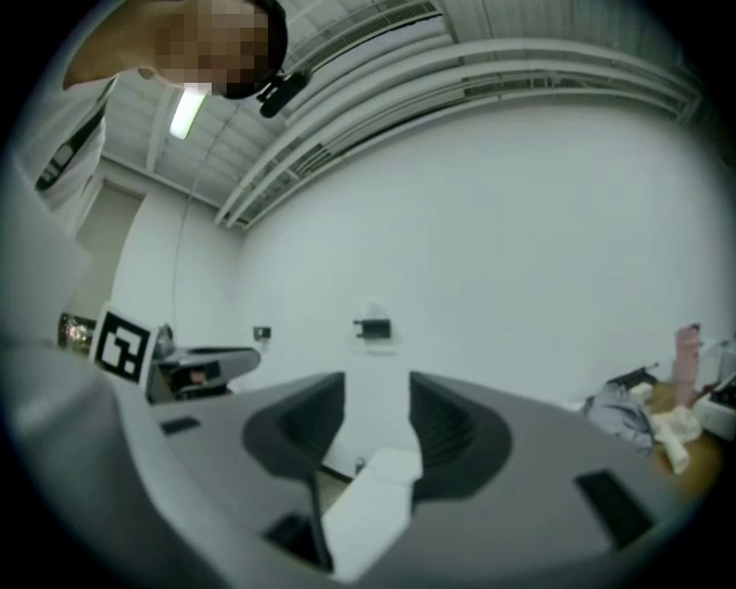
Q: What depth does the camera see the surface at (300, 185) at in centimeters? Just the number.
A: 162
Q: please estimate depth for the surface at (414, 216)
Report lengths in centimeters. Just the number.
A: 94
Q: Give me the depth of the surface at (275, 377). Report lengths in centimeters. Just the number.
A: 129
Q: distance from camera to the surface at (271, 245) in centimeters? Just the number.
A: 177
